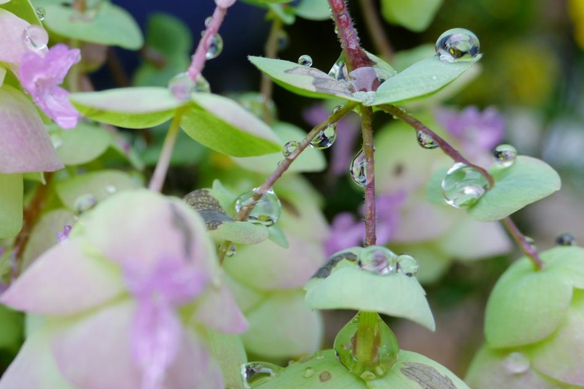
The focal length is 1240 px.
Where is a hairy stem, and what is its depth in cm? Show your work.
Position in the image: (461, 159)
Edge pixels: (388, 104), (543, 266)
Apparent span = sqrt((543 - 388)^2 + (266 - 104)^2) = 224 px
Physical span: about 2.6 cm
Distance from the camera = focal length * physical span / apparent span = 1240 * 2.6 / 224 = 14.4 cm
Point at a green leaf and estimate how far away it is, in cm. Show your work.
Position in the image: (372, 295)
Edge pixels: (306, 284), (428, 303)
Apparent span = sqrt((428 - 306)^2 + (303 - 284)^2) = 123 px
Physical span: about 1.2 cm
Distance from the camera = focal length * physical span / apparent span = 1240 * 1.2 / 123 = 12.1 cm
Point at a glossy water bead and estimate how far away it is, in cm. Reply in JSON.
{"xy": [463, 185], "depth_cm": 14.6}
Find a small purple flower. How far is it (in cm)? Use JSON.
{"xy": [49, 80], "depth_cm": 12.8}
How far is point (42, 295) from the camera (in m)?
0.112
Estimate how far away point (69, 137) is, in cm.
15.5
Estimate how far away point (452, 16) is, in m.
0.317
